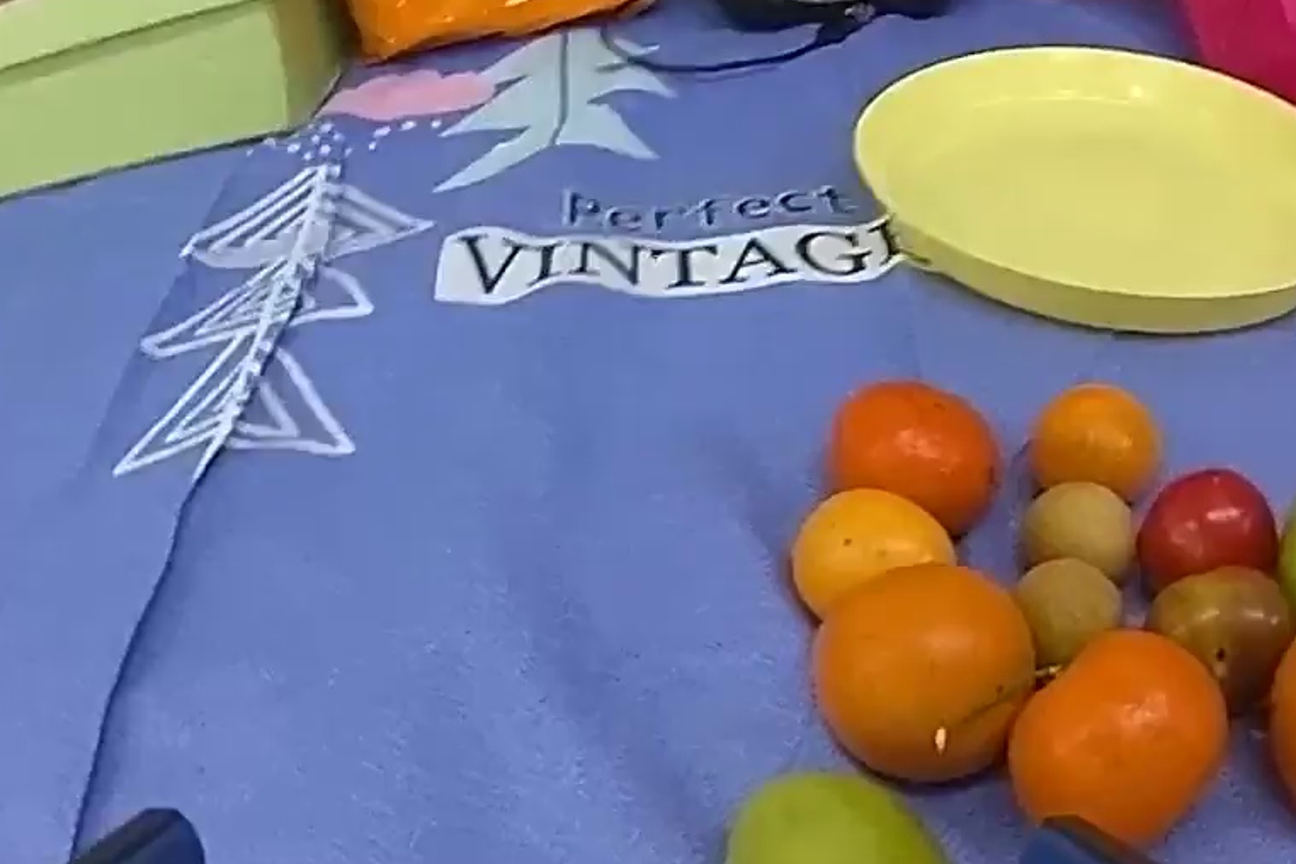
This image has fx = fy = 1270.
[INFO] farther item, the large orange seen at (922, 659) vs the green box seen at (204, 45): The green box
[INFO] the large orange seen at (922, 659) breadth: 4 centimetres
